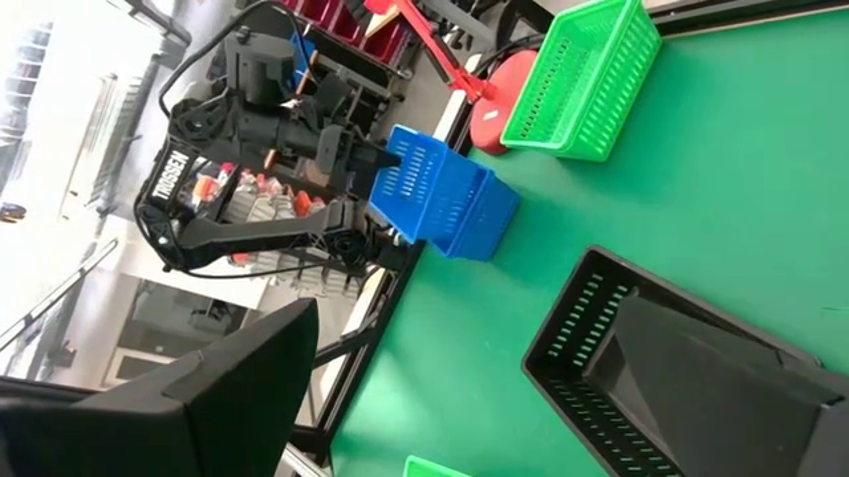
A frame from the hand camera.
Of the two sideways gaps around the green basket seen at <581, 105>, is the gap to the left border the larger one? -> Yes.
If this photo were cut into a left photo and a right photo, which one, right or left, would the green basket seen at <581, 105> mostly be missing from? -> Left.
